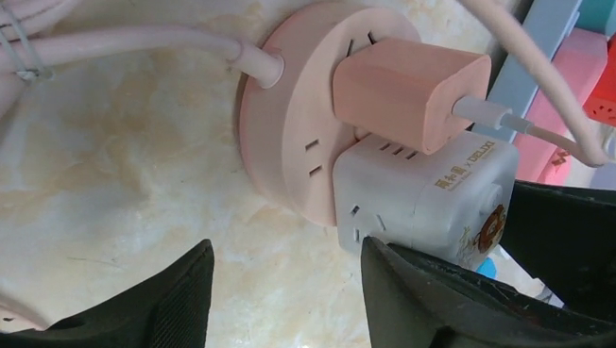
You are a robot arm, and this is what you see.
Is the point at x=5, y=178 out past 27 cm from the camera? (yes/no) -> No
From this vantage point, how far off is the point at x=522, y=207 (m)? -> 0.188 m
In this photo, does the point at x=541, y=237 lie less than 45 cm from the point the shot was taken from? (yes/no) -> Yes
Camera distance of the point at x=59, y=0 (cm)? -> 11.6 cm
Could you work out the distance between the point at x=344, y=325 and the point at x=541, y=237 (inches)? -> 6.1 in
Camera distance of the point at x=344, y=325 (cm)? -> 29.5 cm
